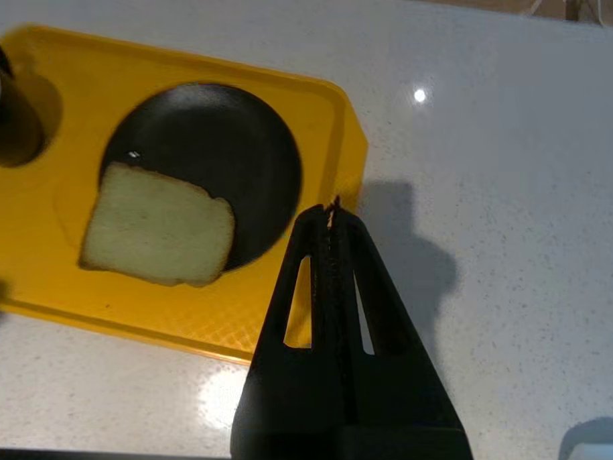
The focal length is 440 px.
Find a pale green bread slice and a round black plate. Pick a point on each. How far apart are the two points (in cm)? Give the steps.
Pale green bread slice: pixel (157, 228), depth ≈ 40.4 cm
Round black plate: pixel (216, 140), depth ≈ 43.8 cm
Offset across the image ≈ 10.3 cm
Depth offset = 43.8 − 40.4 = 3.4 cm
Straight-line distance = √(offset across the image² + depth offset²) = √(10.3² + 3.4²) = 10.8 cm
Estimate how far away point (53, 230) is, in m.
0.435
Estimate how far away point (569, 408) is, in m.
0.412
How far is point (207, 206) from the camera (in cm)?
40.9
